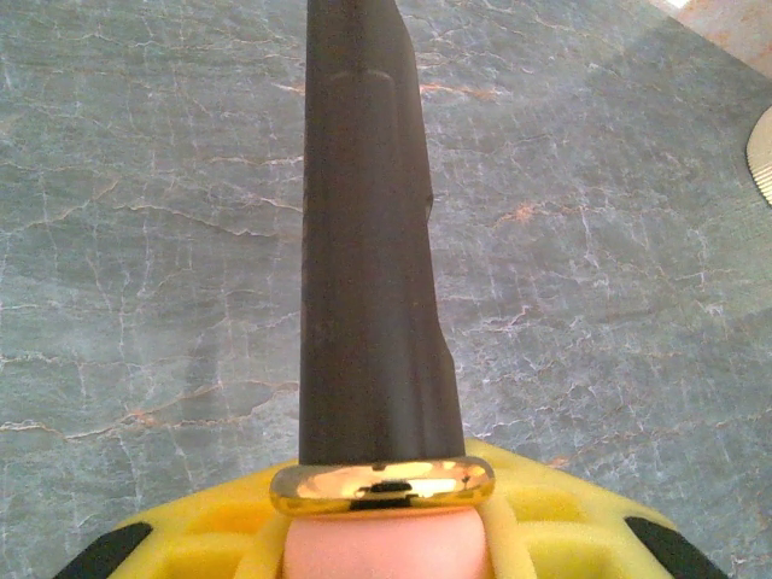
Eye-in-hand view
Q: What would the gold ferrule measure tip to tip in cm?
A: 2.9 centimetres
